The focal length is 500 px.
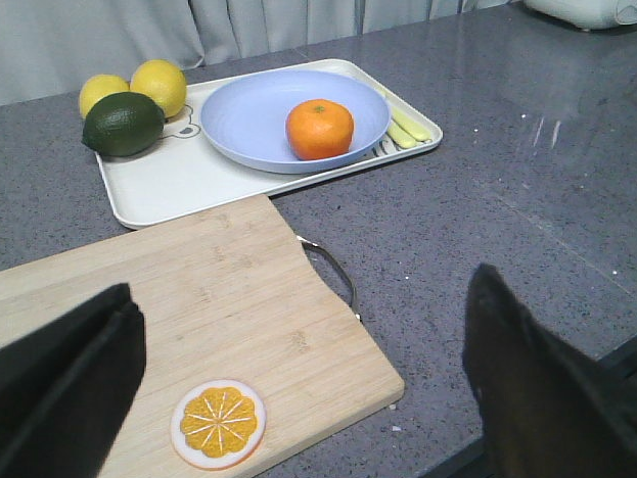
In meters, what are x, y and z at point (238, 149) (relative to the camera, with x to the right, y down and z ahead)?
(-0.093, -0.104, 0.579)

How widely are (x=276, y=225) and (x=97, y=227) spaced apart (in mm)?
172

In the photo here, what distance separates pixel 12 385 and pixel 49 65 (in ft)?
2.34

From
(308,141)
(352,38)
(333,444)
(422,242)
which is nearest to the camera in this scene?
(333,444)

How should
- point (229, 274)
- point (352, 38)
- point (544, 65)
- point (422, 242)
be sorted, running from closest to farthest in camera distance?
point (229, 274) < point (422, 242) < point (544, 65) < point (352, 38)

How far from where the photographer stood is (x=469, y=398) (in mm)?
351

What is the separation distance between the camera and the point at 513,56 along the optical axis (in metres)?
0.79

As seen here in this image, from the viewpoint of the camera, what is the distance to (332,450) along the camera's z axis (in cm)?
32.5

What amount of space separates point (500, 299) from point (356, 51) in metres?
0.78

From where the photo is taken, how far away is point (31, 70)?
64.9 centimetres

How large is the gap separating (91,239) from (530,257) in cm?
39.9

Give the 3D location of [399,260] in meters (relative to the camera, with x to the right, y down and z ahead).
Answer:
(0.072, 0.019, 0.448)

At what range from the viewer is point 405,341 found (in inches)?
15.16

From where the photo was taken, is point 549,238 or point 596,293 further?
point 549,238

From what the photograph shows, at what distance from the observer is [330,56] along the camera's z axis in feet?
2.60

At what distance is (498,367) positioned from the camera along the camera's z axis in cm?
9.3

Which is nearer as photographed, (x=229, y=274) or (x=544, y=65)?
(x=229, y=274)

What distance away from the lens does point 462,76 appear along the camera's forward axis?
736mm

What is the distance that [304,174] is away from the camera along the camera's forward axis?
1.775ft

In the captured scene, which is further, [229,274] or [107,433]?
[229,274]

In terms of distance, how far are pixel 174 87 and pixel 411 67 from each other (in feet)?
1.19

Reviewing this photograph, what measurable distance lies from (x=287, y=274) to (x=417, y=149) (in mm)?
243

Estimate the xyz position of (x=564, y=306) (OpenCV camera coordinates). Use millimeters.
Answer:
(198, 54, 411)
